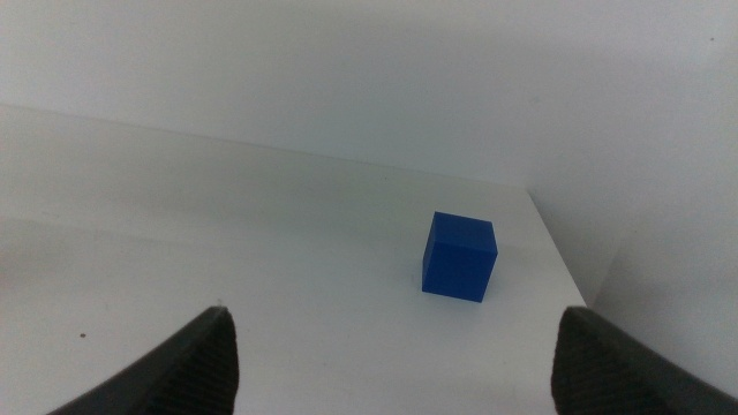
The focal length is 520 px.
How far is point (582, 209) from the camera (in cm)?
67.2
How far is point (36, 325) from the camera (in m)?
0.330
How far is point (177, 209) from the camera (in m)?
0.476
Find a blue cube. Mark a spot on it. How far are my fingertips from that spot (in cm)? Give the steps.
Where the fingertips would meet: at (398, 345), depth: about 11.9 cm
Blue cube: at (459, 257), depth: about 40.1 cm
Forward = object depth - fingertip depth = 40.1 - 11.9 = 28.2 cm
Right of the fingertips: about 6.3 cm
Down from the fingertips: about 0.8 cm
Distance = sqrt(forward^2 + right^2 + down^2) = sqrt(28.2^2 + 6.3^2 + 0.8^2) = 28.9 cm
